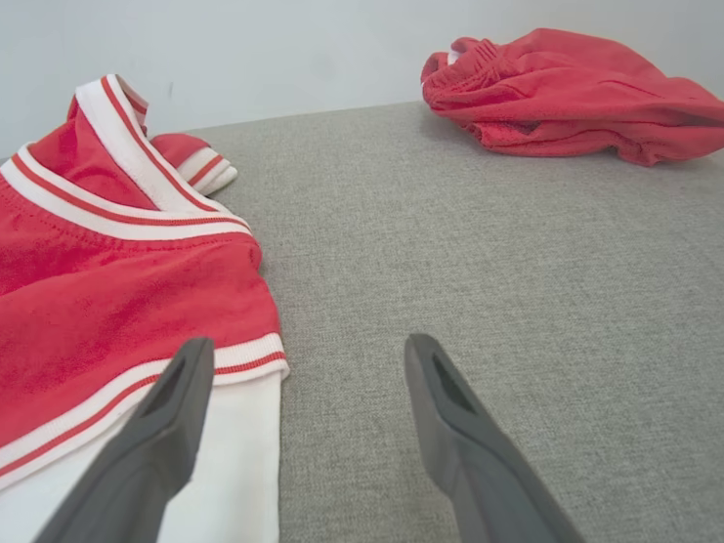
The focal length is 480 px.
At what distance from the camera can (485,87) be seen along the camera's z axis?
310mm

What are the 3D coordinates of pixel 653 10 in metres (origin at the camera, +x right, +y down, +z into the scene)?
(0.327, -0.293, 0.587)

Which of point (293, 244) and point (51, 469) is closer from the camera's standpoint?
point (51, 469)

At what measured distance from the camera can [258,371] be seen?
0.164 meters

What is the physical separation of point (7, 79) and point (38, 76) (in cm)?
3.6

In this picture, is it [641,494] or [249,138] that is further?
[249,138]

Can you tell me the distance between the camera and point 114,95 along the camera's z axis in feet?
0.764

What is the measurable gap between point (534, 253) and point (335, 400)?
119 millimetres

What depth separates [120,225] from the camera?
7.87 inches

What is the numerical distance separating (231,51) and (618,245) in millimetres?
477

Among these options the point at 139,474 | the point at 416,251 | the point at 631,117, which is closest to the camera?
the point at 139,474

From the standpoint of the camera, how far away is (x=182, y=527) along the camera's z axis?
126 mm

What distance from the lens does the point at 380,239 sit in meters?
0.235

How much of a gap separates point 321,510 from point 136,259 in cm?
12.3

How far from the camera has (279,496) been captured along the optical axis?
0.136 m

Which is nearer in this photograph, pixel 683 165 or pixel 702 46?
pixel 683 165

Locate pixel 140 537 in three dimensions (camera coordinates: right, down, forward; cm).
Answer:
(-3.3, 3.9, 6.3)

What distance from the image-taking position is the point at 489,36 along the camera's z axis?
57.9cm

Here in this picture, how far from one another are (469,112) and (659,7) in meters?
0.436

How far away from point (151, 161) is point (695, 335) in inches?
9.50

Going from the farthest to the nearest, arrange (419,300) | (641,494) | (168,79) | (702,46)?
(702,46) → (168,79) → (419,300) → (641,494)

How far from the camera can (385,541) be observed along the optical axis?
12.6 centimetres

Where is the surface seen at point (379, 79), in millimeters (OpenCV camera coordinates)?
(19, -221, 588)
